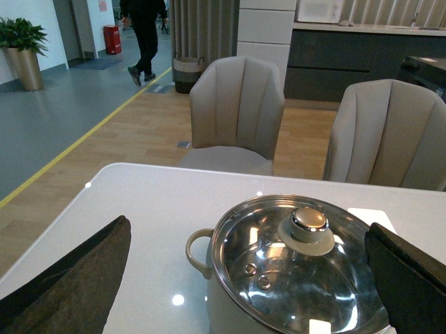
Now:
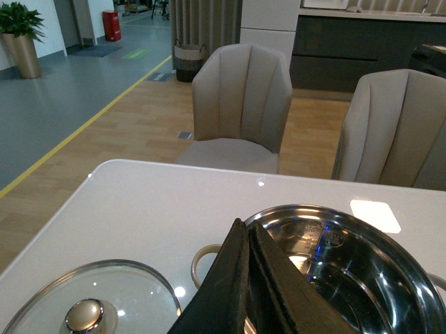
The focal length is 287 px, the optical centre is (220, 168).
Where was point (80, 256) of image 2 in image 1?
hidden
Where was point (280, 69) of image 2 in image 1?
[273, 80]
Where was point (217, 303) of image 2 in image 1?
on the gripper
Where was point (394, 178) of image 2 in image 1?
[382, 182]
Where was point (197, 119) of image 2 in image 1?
[195, 128]
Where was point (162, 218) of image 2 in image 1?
[161, 215]
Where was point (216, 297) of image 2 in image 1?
on the gripper
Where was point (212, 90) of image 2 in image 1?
[209, 100]
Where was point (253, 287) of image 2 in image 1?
on the gripper
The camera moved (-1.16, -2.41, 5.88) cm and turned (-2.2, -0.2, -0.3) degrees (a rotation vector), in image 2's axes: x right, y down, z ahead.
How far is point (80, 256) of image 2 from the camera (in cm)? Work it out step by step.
In image 1: hidden, so can't triangulate
Estimated depth ≈ 51.4 cm
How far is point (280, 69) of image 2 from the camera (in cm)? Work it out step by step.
In image 1: (273, 80)
Lens distortion: small
Corrected for the turn = (273, 80) rotated by (2.2, 0.2, 0.3) degrees = (275, 68)
Parallax in x = 275 − 280 = -5 px, too small to triangulate
Estimated depth ≈ 125.6 cm
